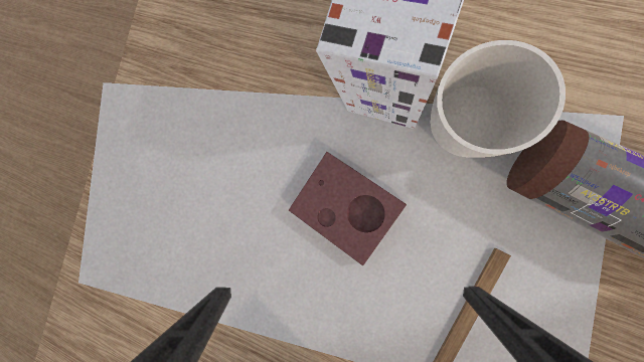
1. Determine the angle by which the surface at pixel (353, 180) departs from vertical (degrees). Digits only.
90
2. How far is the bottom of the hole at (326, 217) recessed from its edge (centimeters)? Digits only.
0.4
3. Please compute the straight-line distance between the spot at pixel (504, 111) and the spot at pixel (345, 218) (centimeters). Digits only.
17.8
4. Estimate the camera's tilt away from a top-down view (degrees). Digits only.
13
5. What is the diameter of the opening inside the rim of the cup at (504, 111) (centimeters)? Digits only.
7.4
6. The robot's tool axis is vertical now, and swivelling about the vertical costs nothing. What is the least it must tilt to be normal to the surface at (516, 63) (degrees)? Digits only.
87
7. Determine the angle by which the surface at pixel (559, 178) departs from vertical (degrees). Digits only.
62
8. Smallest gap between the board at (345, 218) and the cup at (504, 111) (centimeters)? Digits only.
6.2
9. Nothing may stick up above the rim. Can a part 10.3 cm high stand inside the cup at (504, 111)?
nope
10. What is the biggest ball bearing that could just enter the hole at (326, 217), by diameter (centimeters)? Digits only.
1.9
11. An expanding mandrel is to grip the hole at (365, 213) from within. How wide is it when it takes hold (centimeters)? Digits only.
3.7
